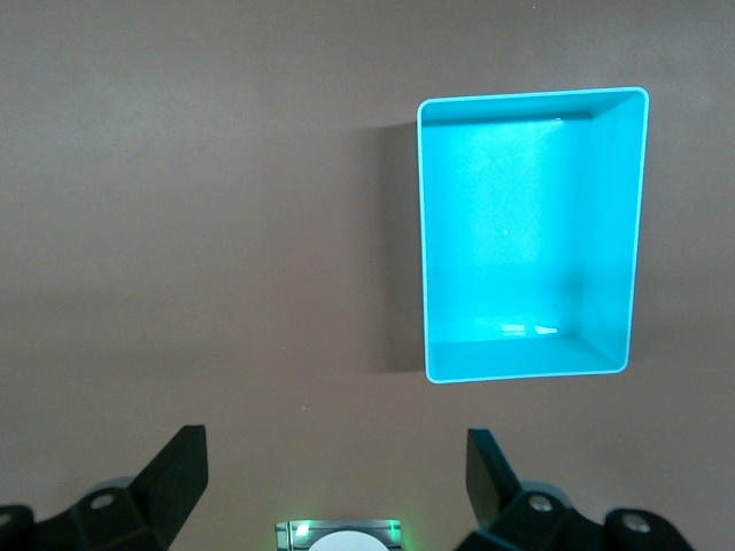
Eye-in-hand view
The turquoise bin at column 523, row 358 or the spot at pixel column 115, row 448, which one's closer? The turquoise bin at column 523, row 358 is nearer the lens.
